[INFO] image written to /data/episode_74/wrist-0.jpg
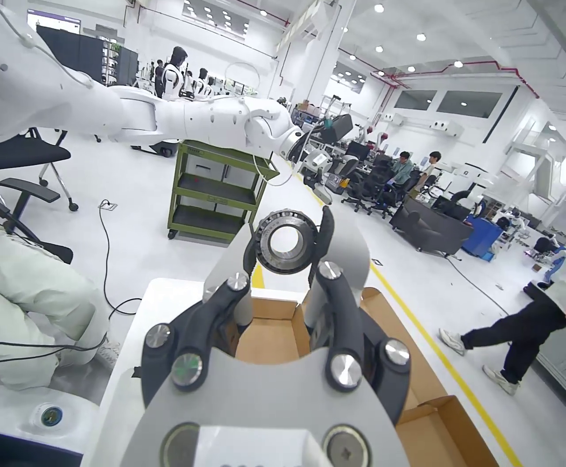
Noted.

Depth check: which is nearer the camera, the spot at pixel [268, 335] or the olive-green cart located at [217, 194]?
spot at pixel [268, 335]
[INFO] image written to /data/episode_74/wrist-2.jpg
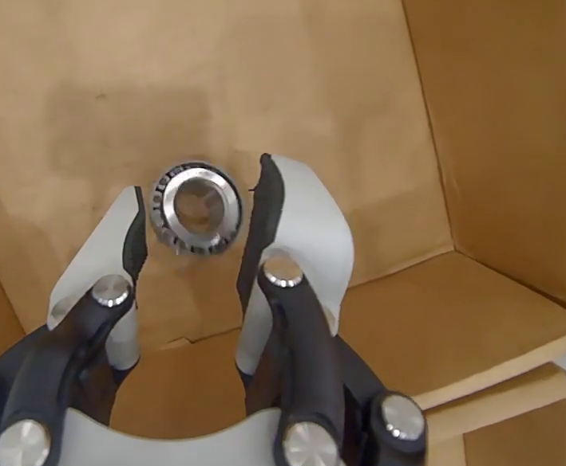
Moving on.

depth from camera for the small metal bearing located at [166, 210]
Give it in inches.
5.5
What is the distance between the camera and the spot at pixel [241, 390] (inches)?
5.8
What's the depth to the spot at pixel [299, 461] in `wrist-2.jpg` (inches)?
2.4
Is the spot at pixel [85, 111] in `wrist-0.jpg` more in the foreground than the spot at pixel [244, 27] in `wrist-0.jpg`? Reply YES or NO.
YES
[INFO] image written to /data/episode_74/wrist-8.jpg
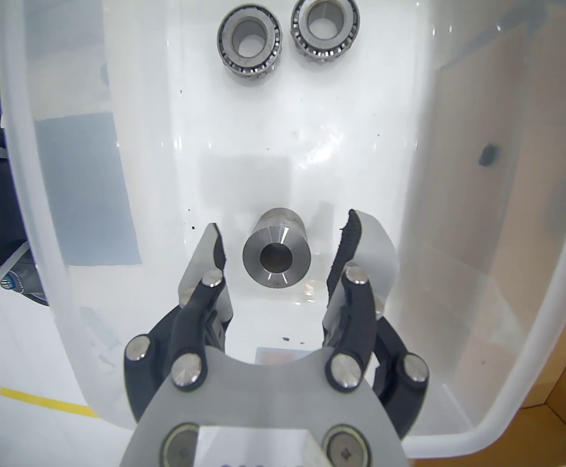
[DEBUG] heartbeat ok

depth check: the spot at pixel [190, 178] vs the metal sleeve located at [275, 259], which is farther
spot at pixel [190, 178]
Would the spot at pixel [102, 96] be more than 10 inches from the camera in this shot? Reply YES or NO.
NO
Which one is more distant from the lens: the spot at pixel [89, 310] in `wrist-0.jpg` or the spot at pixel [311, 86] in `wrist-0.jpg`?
spot at pixel [311, 86] in `wrist-0.jpg`
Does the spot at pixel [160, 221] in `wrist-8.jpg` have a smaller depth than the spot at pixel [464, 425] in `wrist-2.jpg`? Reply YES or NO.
NO
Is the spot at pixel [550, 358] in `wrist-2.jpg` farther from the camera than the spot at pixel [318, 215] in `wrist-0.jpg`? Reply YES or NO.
NO
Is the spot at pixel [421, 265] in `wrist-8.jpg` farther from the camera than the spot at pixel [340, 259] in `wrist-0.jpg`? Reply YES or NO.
YES
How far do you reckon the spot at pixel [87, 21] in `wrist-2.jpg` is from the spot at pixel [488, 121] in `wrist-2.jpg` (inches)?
5.7
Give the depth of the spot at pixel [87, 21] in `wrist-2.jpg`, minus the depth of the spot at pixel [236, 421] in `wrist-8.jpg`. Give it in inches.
2.9
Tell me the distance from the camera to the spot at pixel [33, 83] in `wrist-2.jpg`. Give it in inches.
4.9
